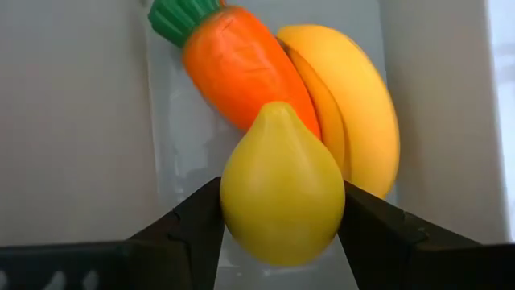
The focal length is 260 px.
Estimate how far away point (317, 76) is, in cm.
10.1
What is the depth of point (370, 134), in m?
0.100
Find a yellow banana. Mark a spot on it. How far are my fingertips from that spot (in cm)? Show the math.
Where the fingertips would meet: at (283, 192), depth ≈ 11.0 cm
Yellow banana: at (359, 113), depth ≈ 9.9 cm
Ahead = object depth - fingertip depth = 9.9 - 11.0 = -1.1 cm
Right of the fingertips ≈ 2.8 cm
Down from the fingertips ≈ -3.2 cm
Distance = √(ahead² + right² + down²) = √((-1.1)² + 2.8² + (-3.2)²) = 4.4 cm
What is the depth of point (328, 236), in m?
0.080
